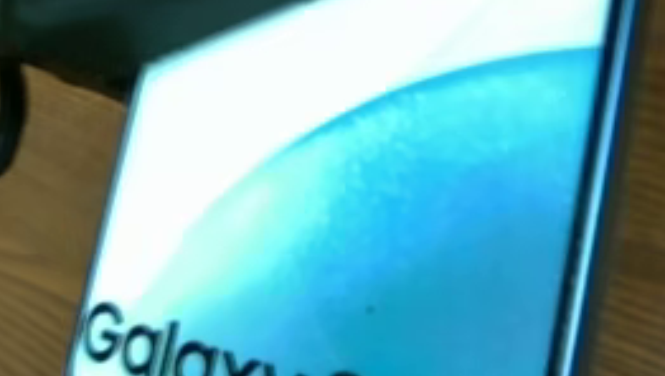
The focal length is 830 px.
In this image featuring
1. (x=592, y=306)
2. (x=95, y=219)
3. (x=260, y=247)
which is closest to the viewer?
(x=592, y=306)

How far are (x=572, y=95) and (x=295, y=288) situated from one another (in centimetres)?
4.0

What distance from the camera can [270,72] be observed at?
114 millimetres

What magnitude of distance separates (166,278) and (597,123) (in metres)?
0.061

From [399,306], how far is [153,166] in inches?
1.87

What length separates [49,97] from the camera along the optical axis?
488 mm

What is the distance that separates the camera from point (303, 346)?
0.330 ft

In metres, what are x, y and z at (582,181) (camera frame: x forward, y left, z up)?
(0.088, -0.026, 0.001)

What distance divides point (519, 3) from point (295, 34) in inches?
1.24

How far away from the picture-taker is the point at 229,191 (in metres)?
0.113

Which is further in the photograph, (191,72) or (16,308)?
(16,308)

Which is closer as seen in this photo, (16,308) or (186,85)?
(186,85)

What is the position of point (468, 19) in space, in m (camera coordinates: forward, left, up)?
(0.099, -0.016, 0.020)

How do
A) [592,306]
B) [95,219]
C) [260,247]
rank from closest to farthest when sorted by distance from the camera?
[592,306]
[260,247]
[95,219]

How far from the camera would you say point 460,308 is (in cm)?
9.1

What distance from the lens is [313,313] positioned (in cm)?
10.1

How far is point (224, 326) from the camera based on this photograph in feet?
0.355

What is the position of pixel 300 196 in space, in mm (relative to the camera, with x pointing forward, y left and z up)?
(106, 4, -1)

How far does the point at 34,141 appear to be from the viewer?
48.3 centimetres

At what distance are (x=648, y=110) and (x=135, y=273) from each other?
7.88 inches

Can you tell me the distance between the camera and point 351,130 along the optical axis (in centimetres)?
10.5

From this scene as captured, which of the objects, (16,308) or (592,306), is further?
(16,308)
